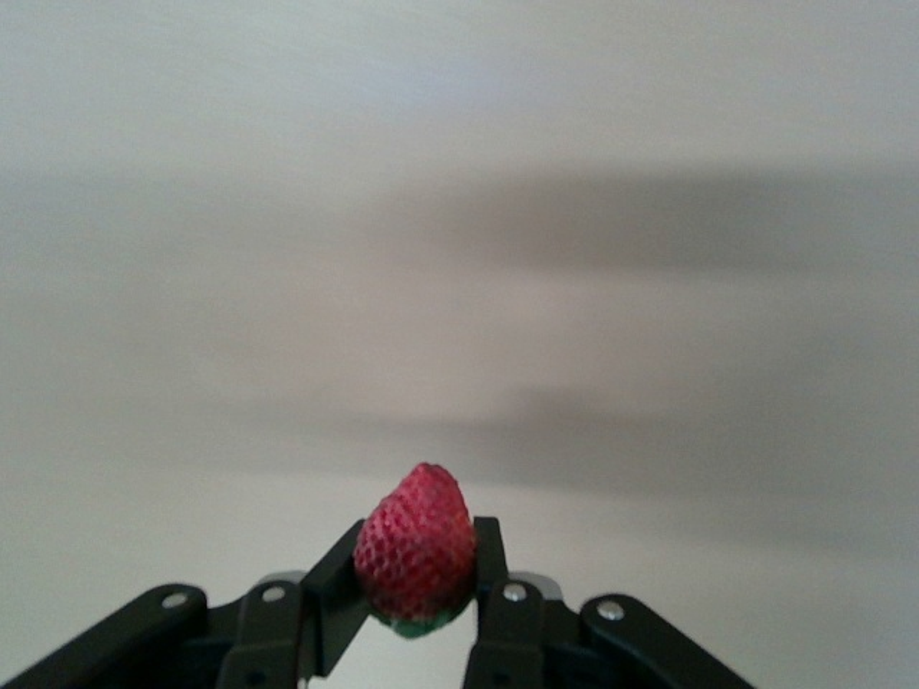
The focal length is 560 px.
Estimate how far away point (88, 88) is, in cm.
18.1
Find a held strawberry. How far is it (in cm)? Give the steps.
Pixel: (415, 543)
Opposite edges: (370, 602), (465, 507)
Span in pixels = √((465 − 370)² + (602 − 507)²) = 134 px
Actual span ≈ 3.0 cm
Depth = focal length × actual span / span in pixels = 560 × 3.0 / 134 = 12.5 cm
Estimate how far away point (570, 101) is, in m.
0.169
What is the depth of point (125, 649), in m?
0.094
